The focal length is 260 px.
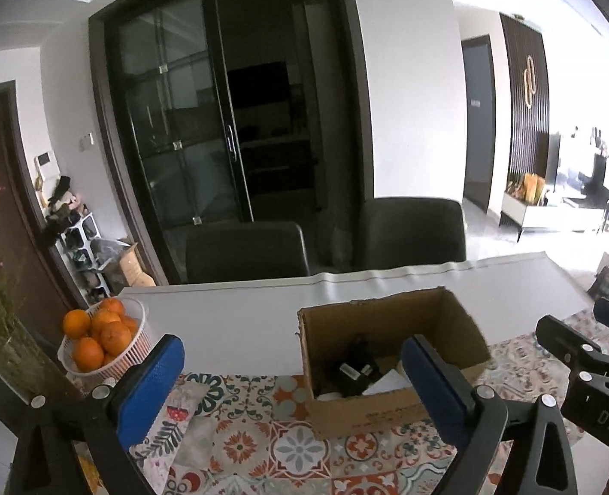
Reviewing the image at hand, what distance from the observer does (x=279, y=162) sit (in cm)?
309.1

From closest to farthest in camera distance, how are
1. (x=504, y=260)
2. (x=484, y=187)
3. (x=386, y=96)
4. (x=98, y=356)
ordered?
1. (x=98, y=356)
2. (x=504, y=260)
3. (x=386, y=96)
4. (x=484, y=187)

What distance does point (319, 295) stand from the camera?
0.621 metres

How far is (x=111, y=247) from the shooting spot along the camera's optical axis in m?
1.428

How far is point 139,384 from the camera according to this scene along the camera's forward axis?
69mm

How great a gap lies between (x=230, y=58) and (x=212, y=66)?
64.24 inches

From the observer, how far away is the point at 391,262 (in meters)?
0.837

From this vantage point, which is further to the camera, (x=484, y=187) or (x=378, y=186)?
(x=484, y=187)

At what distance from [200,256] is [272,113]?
2.570m

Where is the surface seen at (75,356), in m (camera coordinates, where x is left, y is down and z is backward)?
(0.459, 0.213, -0.344)

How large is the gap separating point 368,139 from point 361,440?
1.311 meters

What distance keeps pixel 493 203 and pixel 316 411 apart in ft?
10.232

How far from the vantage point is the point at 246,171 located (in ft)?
10.311

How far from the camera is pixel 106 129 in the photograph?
1.159 meters

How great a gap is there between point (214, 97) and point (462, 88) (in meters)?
1.405

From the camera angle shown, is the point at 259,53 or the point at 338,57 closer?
the point at 338,57

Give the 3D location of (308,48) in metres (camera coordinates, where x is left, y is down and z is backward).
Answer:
(-0.040, -1.160, -1.219)

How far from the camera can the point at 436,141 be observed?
50.03 inches

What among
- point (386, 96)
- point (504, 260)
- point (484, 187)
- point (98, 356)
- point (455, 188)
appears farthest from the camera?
point (484, 187)

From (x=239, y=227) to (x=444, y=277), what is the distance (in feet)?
1.892

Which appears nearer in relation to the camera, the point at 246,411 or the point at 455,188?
the point at 246,411

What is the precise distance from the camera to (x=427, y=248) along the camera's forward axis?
81.1 cm

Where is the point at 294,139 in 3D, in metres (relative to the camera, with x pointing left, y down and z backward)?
(0.107, -1.284, -2.948)
